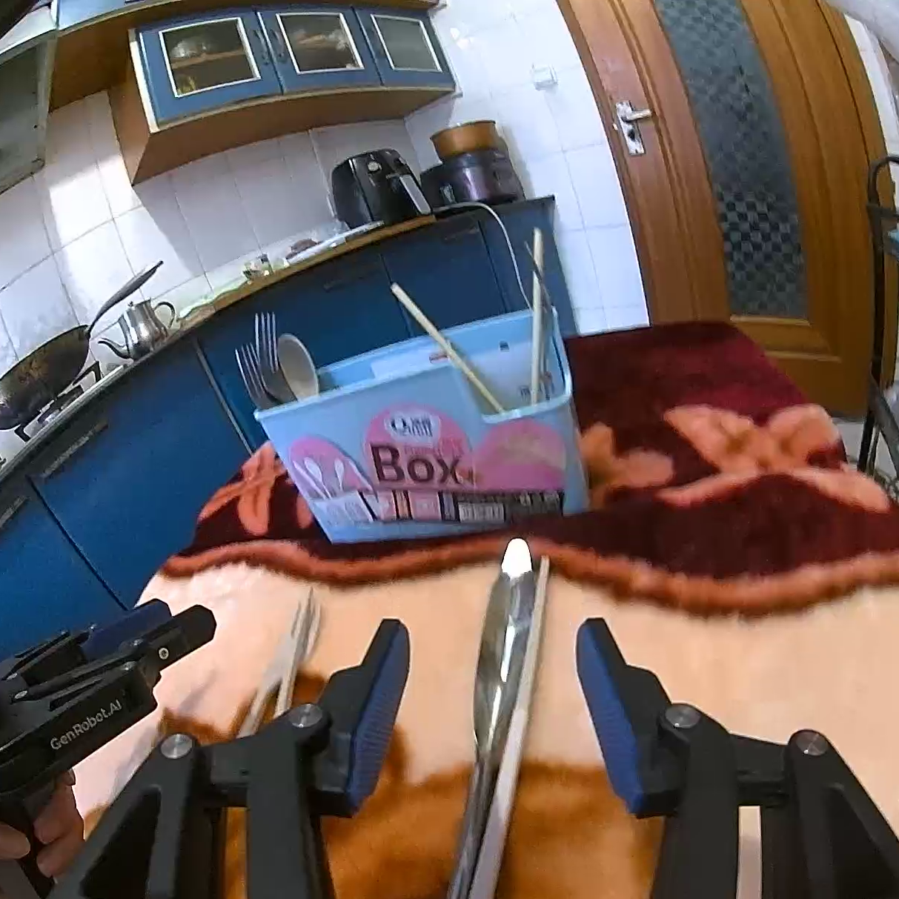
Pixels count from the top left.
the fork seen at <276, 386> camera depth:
276 mm.
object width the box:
127 mm.
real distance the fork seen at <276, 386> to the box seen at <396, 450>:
110 mm.
